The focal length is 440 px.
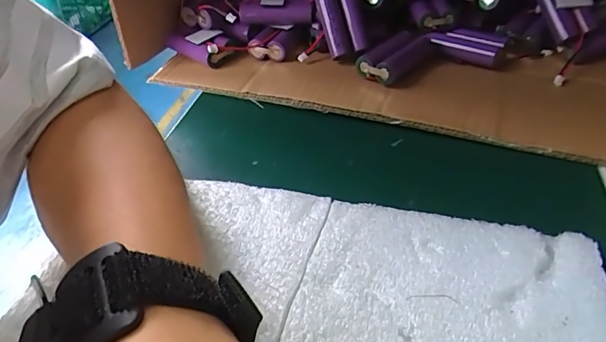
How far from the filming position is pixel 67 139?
0.701 feet

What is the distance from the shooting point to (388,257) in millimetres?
227

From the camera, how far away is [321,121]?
342mm

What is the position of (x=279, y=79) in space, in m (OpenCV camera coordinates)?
(-0.020, -0.077, 0.372)

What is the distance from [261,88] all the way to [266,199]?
0.436 ft

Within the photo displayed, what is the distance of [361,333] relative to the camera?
19.7 cm

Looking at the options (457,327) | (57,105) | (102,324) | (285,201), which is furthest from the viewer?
(285,201)

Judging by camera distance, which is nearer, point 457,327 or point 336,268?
point 457,327

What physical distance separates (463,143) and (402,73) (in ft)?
0.261

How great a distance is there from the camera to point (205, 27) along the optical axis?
404 mm

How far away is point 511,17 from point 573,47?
0.061 meters

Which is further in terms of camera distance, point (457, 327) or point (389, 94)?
point (389, 94)

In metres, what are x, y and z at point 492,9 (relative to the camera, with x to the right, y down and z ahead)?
(0.166, -0.142, 0.386)

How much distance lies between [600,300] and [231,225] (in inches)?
7.33

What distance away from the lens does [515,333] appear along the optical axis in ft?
0.630

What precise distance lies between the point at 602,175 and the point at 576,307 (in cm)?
13.0

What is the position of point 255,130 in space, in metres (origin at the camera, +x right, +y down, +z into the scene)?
(-0.038, -0.031, 0.344)

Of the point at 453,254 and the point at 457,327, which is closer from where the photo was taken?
the point at 457,327

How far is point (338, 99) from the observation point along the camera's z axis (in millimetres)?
336

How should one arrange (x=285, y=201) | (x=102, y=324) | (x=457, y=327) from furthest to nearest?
1. (x=285, y=201)
2. (x=457, y=327)
3. (x=102, y=324)

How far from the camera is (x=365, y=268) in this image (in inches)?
8.80

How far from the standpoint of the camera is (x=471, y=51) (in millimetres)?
376

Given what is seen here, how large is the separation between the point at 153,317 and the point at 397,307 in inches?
4.67
